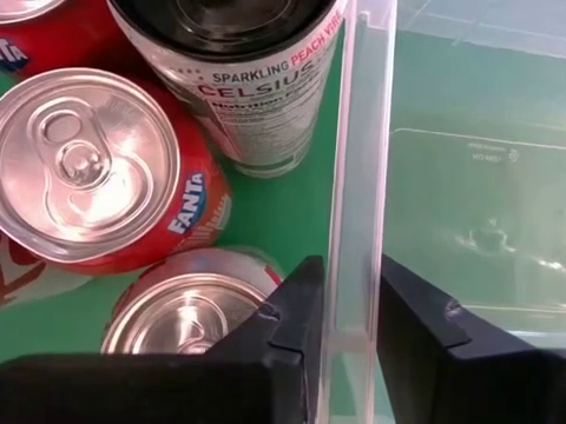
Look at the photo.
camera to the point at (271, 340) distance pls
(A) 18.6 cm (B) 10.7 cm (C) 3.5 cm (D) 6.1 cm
(D)
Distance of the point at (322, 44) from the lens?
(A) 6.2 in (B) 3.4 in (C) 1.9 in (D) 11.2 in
(B)
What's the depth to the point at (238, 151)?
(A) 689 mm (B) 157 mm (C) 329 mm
(B)
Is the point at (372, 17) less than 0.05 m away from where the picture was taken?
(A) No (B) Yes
(A)
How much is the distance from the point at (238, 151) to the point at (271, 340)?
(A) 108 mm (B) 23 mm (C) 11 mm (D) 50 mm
(A)
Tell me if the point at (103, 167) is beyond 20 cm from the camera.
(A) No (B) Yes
(A)
